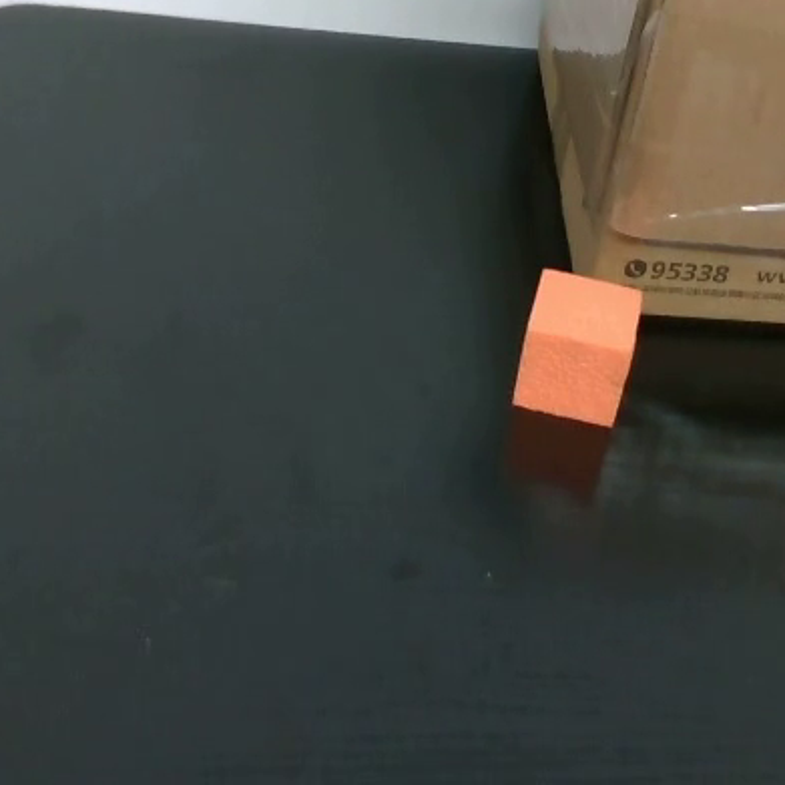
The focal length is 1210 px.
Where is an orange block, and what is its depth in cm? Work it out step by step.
Position in the image: (581, 334)
Endpoints: (546, 482), (595, 279)
Span in pixels = sqrt((595 - 546)^2 + (482 - 279)^2) = 209 px
Physical span ≈ 7.2 cm
Distance = focal length * physical span / span in pixels = 1210 * 7.2 / 209 = 41.7 cm
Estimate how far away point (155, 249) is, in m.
0.452
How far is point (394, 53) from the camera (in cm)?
58.7
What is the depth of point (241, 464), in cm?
37.8
